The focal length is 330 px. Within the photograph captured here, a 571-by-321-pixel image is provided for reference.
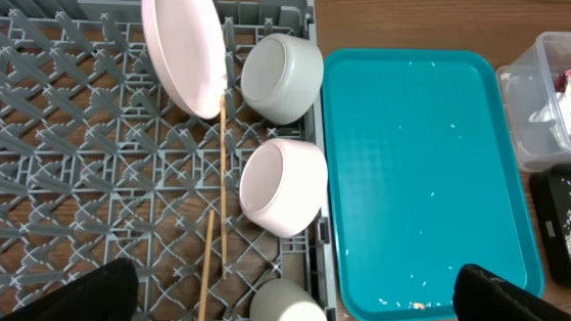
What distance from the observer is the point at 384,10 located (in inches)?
22.82

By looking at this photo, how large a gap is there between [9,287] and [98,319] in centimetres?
43.9

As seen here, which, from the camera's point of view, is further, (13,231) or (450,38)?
(450,38)

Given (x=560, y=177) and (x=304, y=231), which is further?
(x=560, y=177)

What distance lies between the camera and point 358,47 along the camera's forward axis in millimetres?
553

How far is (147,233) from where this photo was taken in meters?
0.430

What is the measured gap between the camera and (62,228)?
415 millimetres

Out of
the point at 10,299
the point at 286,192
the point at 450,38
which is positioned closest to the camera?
the point at 286,192

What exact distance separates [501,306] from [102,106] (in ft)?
1.643

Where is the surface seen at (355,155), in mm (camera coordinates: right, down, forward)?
(107, -7, 497)

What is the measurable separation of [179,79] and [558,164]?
55.5 centimetres

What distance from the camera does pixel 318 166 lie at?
36.1 centimetres

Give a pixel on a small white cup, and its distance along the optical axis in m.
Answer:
(288, 312), 0.330 m

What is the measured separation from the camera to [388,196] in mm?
485

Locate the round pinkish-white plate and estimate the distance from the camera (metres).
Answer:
(179, 41), 0.400 metres

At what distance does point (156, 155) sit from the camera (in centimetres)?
45.9

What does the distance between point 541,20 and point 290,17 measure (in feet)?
1.631

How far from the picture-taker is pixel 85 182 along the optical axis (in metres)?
0.409

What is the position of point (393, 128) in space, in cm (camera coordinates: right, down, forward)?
(17.0, -5.1, 51.5)
